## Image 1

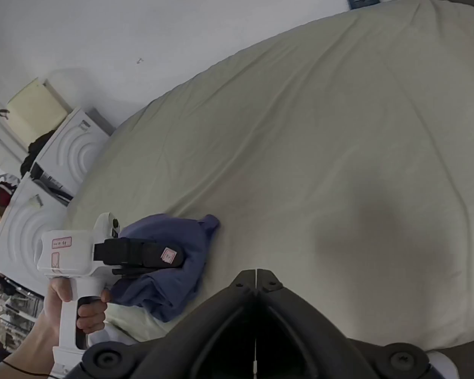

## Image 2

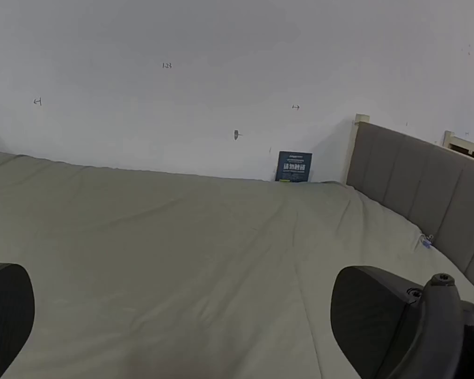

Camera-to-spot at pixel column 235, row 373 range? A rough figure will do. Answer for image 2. 37 centimeters
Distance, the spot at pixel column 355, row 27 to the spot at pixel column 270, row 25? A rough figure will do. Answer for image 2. 47 centimeters
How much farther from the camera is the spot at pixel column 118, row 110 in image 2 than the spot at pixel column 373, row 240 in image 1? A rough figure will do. 88 centimeters
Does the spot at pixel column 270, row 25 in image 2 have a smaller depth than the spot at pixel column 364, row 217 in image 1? no
